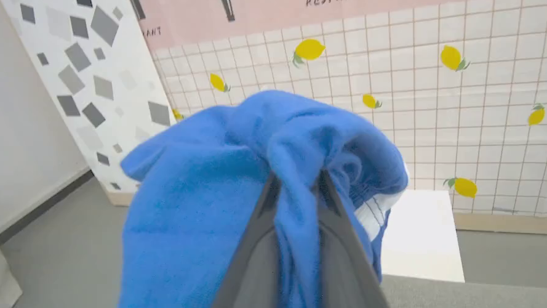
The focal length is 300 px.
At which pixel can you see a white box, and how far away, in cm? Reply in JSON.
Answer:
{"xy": [425, 235], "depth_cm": 68.1}

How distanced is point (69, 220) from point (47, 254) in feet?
0.672

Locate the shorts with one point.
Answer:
(191, 217)

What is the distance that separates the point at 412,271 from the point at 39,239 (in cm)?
149.3

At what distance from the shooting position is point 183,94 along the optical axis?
0.922 m

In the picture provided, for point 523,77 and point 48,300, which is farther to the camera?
point 48,300

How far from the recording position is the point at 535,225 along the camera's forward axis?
747mm

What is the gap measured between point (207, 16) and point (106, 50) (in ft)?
1.248

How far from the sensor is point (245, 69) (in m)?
0.806

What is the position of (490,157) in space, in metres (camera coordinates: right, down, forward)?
(0.532, 0.008, 0.702)

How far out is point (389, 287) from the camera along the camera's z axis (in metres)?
0.370

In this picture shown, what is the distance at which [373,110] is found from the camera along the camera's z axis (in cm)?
74.4

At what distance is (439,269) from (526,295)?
29.5 cm

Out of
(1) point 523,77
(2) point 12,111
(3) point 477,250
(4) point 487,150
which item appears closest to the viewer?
(1) point 523,77

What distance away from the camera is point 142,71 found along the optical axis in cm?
92.0

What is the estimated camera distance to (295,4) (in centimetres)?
67.8

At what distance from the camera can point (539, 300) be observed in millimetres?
307

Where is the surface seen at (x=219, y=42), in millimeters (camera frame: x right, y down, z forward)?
(-142, -294, 790)

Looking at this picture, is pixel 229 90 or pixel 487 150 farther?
pixel 229 90
